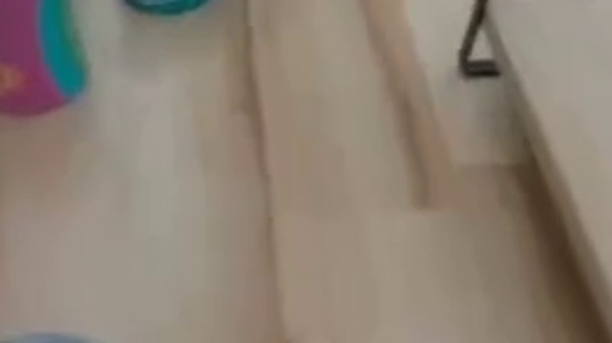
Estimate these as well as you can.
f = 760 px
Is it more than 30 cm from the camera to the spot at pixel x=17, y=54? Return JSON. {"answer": true}
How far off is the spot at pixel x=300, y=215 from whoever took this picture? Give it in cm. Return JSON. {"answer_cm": 36.6}
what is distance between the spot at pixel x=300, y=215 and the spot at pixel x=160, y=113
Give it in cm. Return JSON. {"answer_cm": 9.8}
